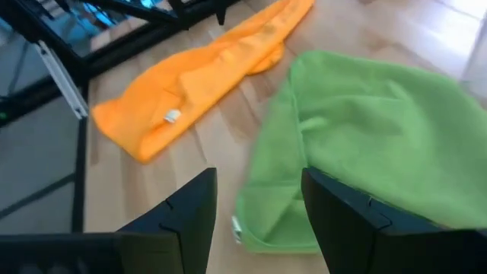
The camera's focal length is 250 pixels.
<question>From the wrist camera view, is the green towel @ (379,122) on the gripper's left side?
A. Yes
B. No</question>
<answer>B.</answer>
<question>What is the distance that the fingertips are from the orange towel @ (185,84)?
A. 538 mm
B. 330 mm</question>
<answer>B.</answer>
<question>What is the projected distance from the fingertips to the green towel @ (379,122) along the approach direction?
A. 95 mm
B. 323 mm
C. 175 mm</question>
<answer>C.</answer>
